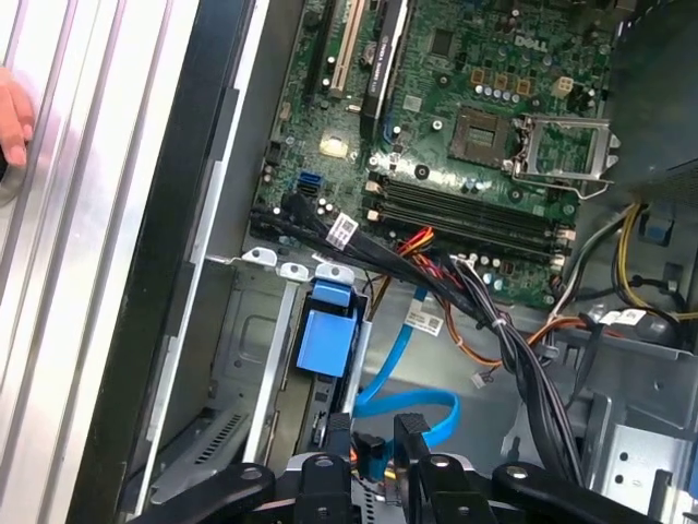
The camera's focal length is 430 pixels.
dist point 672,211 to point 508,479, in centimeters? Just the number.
31.5

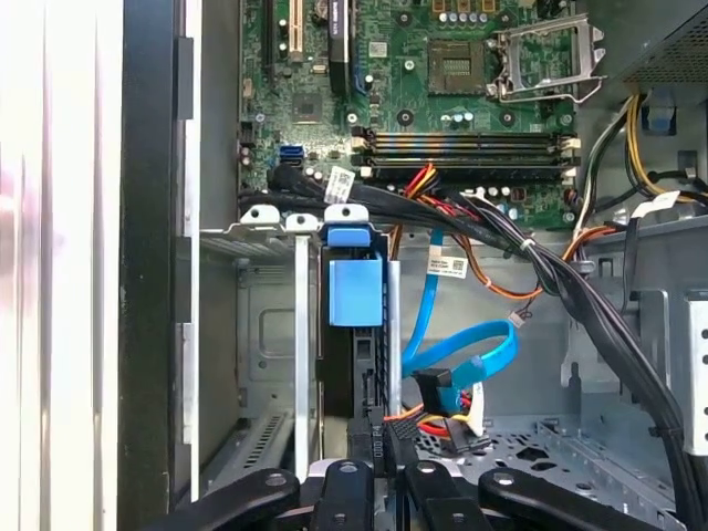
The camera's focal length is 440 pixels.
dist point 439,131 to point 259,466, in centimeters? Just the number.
25.0

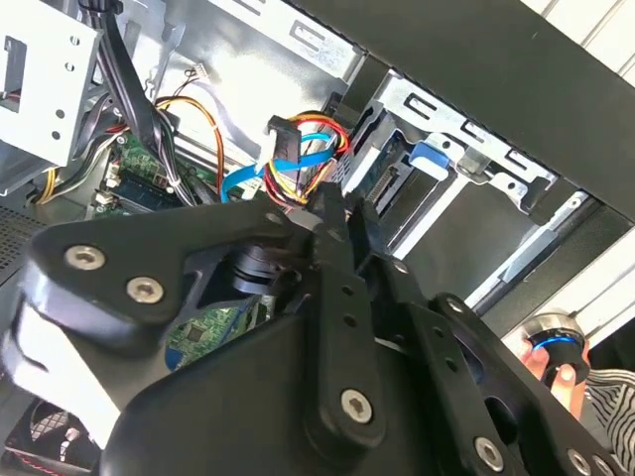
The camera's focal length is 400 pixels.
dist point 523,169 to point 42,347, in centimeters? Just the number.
16.3

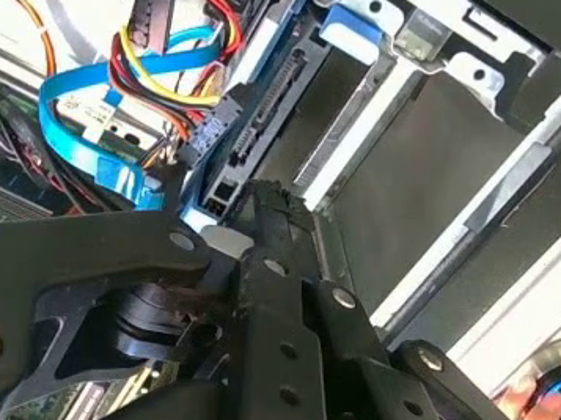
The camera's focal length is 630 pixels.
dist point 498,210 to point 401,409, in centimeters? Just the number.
11.4

